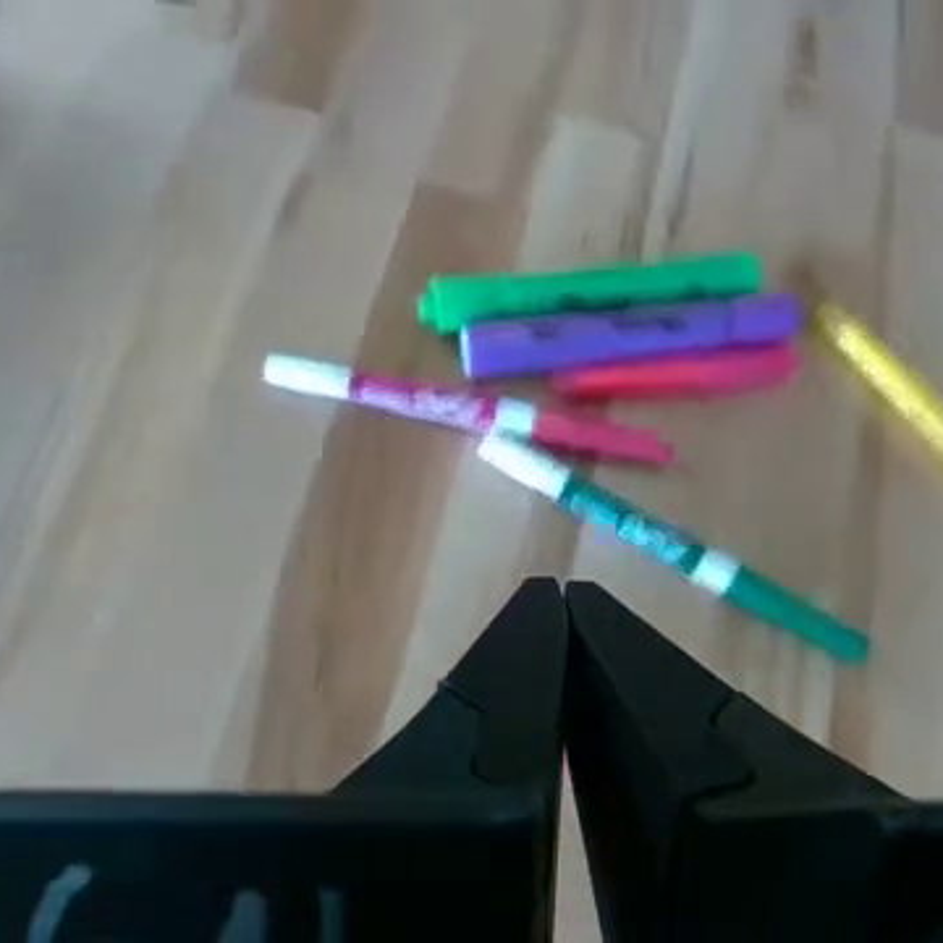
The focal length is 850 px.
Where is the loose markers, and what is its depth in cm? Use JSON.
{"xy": [624, 378], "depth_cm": 28.4}
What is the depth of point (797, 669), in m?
0.265
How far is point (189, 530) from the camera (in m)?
0.261
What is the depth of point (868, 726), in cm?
26.0
